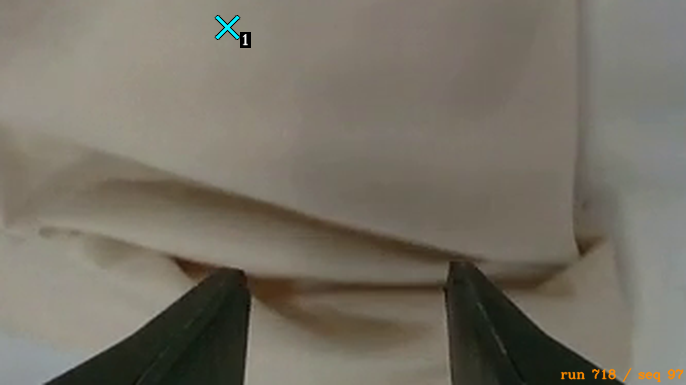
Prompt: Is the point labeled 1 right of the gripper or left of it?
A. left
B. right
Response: A.

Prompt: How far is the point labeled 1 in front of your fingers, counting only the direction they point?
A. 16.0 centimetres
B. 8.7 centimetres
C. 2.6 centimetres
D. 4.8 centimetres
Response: B.

